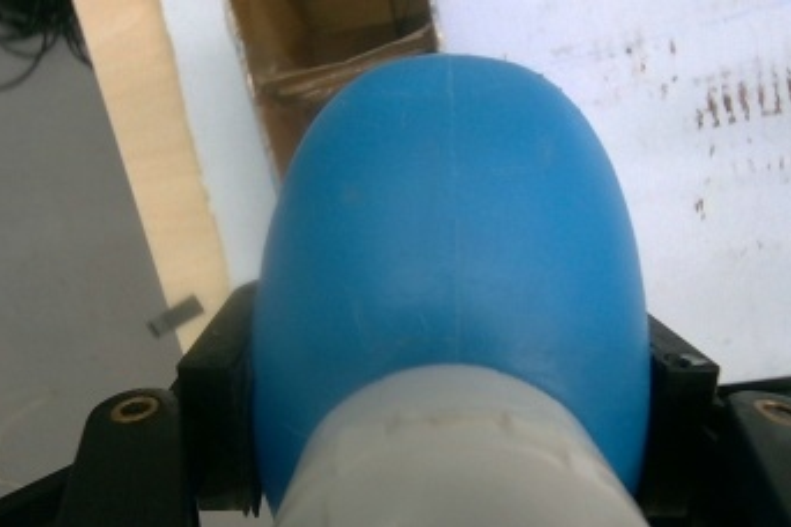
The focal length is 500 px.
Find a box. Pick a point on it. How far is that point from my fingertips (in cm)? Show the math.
Where the fingertips would meet: at (415, 311), depth ≈ 11.4 cm
Box: at (329, 47), depth ≈ 41.1 cm
Forward = object depth - fingertip depth = 41.1 - 11.4 = 29.7 cm
Right of the fingertips ≈ -4.5 cm
Down from the fingertips ≈ -19.7 cm
Distance = √(forward² + right² + down²) = √(29.7² + (-4.5)² + (-19.7)²) = 35.9 cm
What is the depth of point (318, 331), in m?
0.071
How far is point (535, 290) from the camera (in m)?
0.069
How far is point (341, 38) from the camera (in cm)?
41.0
